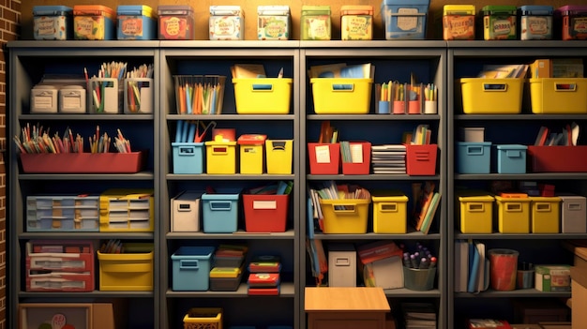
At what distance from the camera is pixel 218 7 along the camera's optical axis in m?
3.66

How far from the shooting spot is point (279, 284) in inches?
151

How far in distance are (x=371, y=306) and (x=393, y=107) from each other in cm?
132

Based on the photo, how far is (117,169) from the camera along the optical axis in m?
3.72

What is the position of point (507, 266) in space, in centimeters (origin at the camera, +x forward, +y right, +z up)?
(372, 129, -62)

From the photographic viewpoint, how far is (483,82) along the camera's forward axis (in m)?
3.63

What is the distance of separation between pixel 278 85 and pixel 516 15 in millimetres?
1475

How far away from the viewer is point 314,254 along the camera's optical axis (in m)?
3.76

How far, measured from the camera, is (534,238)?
3.68m

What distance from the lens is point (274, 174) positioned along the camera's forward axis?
372 centimetres

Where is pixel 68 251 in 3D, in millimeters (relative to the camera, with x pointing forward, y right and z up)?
(3760, -1368, -531)

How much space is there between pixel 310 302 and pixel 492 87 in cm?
172

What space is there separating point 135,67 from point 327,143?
1.32m

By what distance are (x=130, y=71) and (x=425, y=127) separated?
6.16 feet

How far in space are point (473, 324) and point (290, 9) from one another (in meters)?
2.26

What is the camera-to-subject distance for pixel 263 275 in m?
3.76

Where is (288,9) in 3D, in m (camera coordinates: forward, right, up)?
(3.68, -0.03, 0.92)

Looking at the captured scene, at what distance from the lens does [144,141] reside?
13.3 feet
